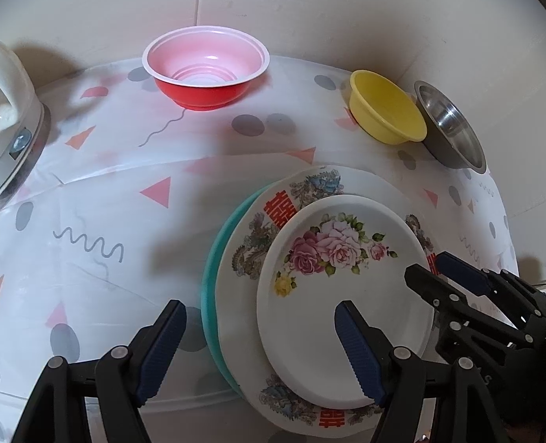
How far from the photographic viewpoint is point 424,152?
11.61 inches

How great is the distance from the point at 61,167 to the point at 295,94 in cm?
25.8

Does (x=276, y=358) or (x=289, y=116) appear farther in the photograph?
(x=289, y=116)

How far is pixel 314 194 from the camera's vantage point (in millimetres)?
171

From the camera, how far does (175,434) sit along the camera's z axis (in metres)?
0.111

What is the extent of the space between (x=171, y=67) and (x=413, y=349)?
349 millimetres

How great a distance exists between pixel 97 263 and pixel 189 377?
10.5 centimetres

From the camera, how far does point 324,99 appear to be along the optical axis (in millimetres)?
266

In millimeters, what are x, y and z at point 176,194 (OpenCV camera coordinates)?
(-74, -22, 174)

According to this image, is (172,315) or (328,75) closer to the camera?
(172,315)

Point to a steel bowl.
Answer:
[450,137]

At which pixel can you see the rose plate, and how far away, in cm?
(340, 278), 17.4 cm

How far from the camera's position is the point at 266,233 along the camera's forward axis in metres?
0.150

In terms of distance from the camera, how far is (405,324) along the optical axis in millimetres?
168

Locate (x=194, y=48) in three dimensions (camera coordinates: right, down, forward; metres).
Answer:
(-0.080, -0.189, 0.200)

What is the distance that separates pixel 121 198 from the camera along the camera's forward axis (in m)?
0.160

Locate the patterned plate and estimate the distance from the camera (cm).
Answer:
(281, 215), 15.8 cm

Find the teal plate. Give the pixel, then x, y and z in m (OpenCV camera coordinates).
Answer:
(211,262), at (-0.040, 0.027, 0.152)

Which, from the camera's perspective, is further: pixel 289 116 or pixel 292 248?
pixel 289 116

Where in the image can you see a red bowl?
[206,78]

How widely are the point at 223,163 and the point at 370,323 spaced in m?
0.178

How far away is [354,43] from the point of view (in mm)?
286

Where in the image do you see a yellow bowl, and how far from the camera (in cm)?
(385, 111), 29.3 cm
